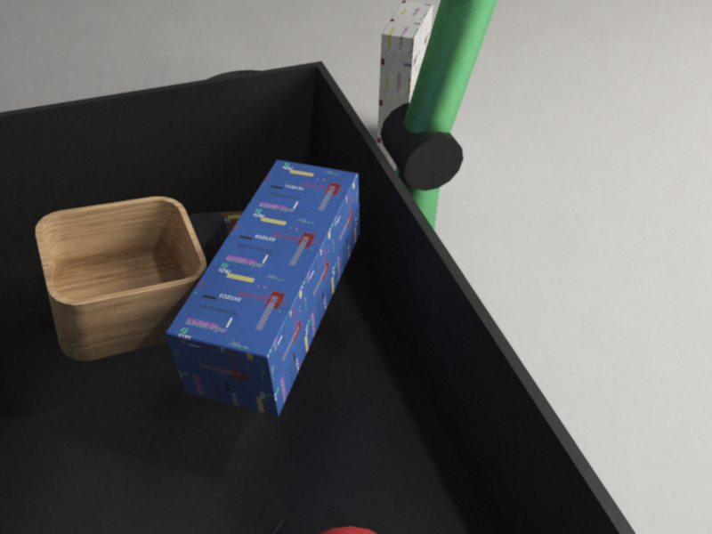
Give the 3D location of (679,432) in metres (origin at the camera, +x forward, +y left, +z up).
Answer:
(0.599, -0.284, -0.146)

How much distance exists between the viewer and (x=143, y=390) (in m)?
0.621

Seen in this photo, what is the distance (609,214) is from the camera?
812mm

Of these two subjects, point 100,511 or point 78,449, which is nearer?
point 100,511

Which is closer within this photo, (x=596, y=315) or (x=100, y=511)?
(x=100, y=511)

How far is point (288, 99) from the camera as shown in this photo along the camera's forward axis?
0.731 metres

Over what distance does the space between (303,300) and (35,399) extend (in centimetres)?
30.1

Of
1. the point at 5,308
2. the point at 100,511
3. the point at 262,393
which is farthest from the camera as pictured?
the point at 5,308

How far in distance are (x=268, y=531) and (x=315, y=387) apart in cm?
13.9

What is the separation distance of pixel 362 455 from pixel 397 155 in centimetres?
26.2

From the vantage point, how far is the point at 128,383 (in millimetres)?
626

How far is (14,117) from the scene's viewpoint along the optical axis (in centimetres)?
64.3

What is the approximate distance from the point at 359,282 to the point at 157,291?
283 millimetres

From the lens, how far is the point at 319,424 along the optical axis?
0.597m

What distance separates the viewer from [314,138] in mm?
777

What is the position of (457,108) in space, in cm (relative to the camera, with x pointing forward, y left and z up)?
(58.4, -8.7, 13.6)

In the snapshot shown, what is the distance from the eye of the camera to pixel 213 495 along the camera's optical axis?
0.549 m
